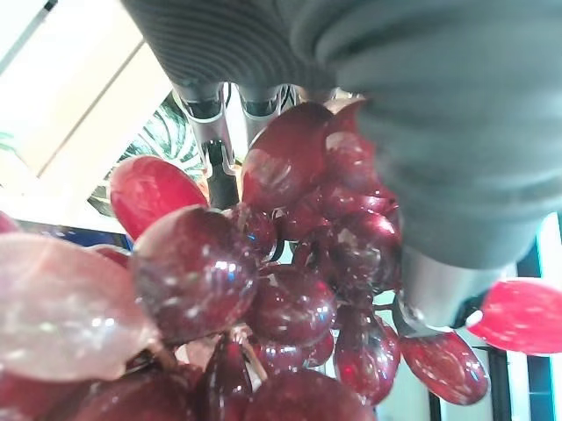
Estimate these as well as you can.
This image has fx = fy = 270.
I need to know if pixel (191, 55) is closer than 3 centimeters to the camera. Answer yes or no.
no
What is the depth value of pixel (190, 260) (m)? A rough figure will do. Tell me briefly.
Looking through the camera, pixel (190, 260) is about 0.06 meters away.
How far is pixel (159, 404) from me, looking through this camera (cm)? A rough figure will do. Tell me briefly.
In camera coordinates, pixel (159, 404) has a depth of 6 centimeters.
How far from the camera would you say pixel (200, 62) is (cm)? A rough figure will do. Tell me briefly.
The depth of pixel (200, 62) is 7 centimeters.
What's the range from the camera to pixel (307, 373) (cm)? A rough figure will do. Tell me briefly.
Relative to the camera, pixel (307, 373) sits at a depth of 7 centimeters.
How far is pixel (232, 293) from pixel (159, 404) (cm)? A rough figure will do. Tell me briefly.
The estimated distance from pixel (159, 404) to pixel (232, 293) is 3 centimeters.
